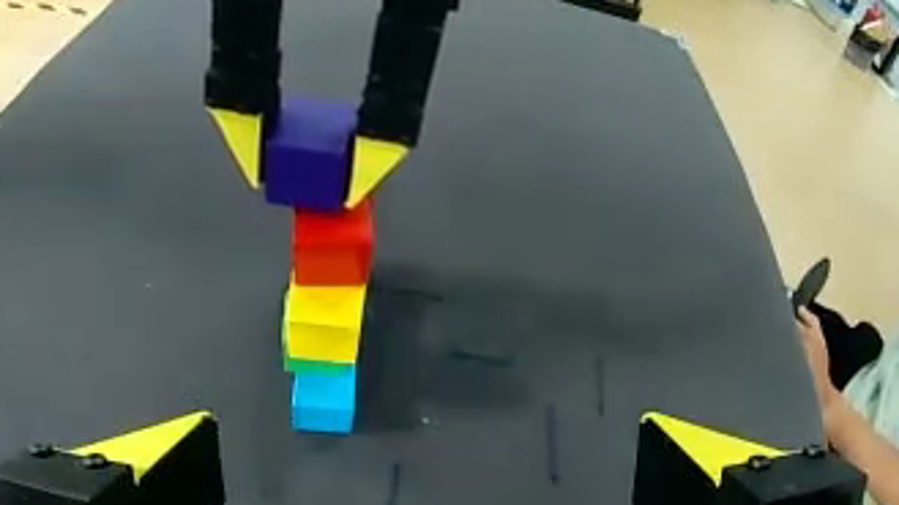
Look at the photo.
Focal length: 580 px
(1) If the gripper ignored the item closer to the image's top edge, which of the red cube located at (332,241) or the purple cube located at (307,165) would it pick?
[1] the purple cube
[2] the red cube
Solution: 2
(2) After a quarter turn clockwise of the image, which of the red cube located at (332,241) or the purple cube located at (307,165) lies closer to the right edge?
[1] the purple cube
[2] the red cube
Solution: 1
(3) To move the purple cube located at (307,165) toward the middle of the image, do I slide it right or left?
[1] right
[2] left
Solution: 1
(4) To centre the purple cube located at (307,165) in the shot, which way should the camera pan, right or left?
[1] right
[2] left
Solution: 2
